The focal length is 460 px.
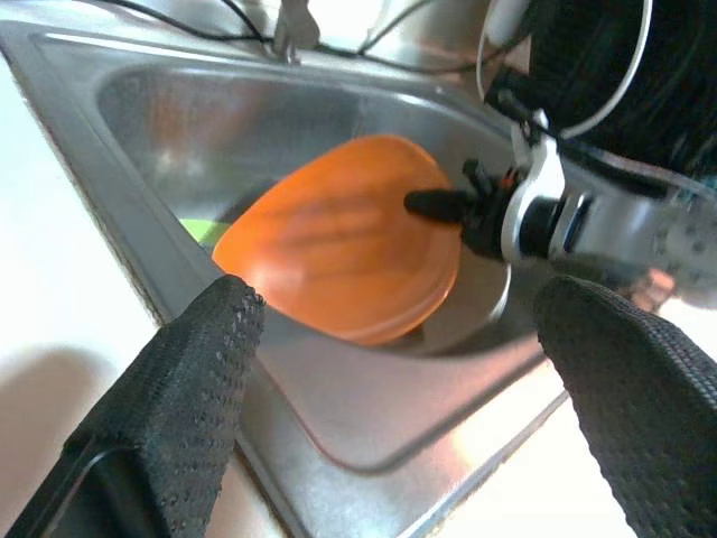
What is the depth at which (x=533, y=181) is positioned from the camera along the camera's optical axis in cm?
30.6

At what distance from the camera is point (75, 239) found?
0.187m

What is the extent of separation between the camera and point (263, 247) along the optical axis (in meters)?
0.370

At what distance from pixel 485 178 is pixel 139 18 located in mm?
363

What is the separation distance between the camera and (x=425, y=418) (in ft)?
0.538

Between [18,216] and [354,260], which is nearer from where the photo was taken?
[18,216]

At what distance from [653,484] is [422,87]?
0.623m

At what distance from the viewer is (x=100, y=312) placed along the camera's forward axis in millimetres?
161

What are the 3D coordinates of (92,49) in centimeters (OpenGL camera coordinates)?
(-20.8, 17.4, -34.6)

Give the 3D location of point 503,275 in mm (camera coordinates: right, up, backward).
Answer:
(117, -1, -375)

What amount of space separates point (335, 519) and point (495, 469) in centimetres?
6.8

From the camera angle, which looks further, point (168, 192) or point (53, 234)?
point (168, 192)

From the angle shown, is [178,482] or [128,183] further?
[128,183]

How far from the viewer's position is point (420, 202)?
394 mm

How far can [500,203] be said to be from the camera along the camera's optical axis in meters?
0.325

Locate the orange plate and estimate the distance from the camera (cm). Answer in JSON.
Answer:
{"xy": [337, 240], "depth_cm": 40.6}

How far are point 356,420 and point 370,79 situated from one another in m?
0.499

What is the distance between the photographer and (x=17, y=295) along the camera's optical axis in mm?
155
